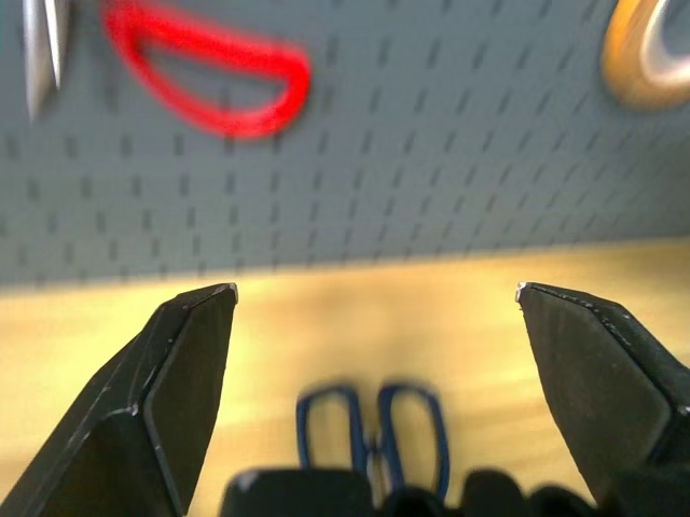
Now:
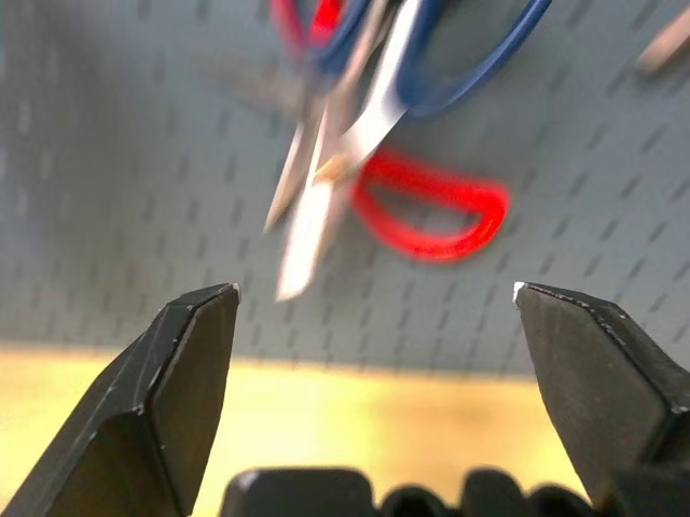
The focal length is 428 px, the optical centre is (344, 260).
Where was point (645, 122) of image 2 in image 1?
out of view
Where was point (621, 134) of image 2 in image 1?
out of view
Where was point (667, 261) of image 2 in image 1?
[474, 129]
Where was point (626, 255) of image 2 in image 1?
[437, 126]
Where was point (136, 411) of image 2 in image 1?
on the gripper
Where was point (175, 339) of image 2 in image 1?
on the gripper
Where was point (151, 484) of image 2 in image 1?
on the gripper
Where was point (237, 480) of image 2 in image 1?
on the gripper
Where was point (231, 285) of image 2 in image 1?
on the gripper
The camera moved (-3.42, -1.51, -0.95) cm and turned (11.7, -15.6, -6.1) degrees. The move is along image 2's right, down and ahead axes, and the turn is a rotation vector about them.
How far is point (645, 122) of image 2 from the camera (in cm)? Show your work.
Same point in image 1: out of view, so can't triangulate
Depth by eye ≈ 18.1 cm
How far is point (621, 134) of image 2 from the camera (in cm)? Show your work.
Same point in image 1: out of view, so can't triangulate
Depth by eye ≈ 18.5 cm
